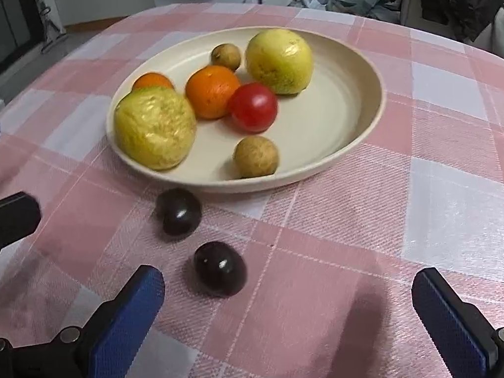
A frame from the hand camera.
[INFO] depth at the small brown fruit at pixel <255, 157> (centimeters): 15.5
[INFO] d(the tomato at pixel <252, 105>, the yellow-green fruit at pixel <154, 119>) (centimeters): 6.2
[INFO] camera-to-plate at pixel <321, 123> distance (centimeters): 19.9
